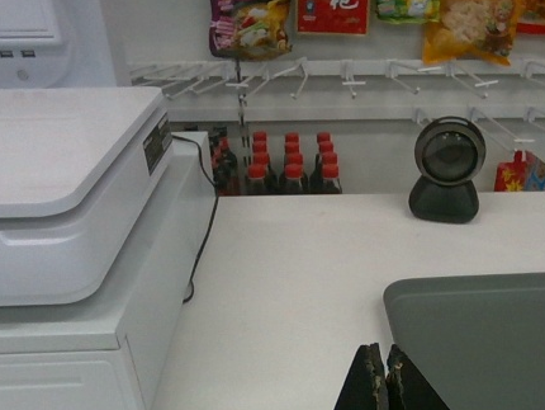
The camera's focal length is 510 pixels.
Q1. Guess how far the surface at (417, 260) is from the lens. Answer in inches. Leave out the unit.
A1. 23.2

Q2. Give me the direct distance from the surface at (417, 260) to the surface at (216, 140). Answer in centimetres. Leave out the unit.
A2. 61.8

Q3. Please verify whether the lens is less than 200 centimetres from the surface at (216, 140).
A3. Yep

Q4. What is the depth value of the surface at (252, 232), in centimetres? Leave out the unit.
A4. 67.2

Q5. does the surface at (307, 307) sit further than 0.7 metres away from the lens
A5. Nope

